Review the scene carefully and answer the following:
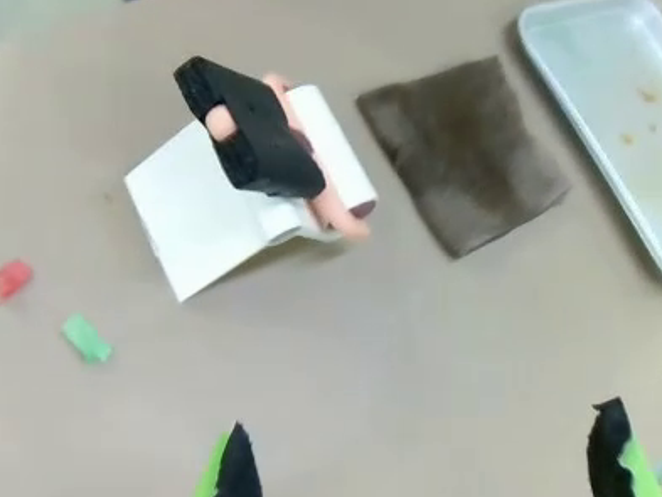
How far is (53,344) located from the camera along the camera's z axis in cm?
38.3

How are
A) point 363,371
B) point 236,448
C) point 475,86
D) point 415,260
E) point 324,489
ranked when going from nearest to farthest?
point 236,448, point 324,489, point 363,371, point 415,260, point 475,86

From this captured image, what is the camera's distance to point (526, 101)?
60.4 cm

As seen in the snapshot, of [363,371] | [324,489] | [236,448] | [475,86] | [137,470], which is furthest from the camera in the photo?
[475,86]

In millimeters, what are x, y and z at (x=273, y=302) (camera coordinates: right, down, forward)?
(-42, 39, 446)

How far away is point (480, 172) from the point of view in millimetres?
534

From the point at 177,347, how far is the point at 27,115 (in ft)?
0.704

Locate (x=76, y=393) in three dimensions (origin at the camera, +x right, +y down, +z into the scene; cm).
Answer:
(-17.0, 9.6, 37.7)

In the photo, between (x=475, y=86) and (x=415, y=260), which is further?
(x=475, y=86)

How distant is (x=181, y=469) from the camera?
0.383 metres

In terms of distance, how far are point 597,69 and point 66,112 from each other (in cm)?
58.0

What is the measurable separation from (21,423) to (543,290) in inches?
17.31

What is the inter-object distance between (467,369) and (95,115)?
0.358 metres

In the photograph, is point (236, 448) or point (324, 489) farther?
point (324, 489)

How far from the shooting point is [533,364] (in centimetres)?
50.1

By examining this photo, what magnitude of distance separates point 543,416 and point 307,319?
221 millimetres

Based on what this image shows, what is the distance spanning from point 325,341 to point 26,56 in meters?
0.334

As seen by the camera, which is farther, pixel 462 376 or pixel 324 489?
pixel 462 376

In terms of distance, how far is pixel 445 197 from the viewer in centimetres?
51.4

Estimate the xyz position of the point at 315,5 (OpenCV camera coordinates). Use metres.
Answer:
(-0.017, -0.231, 0.554)

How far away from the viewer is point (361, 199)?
43.3 centimetres

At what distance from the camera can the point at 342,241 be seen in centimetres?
48.1

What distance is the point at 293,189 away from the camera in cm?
35.6
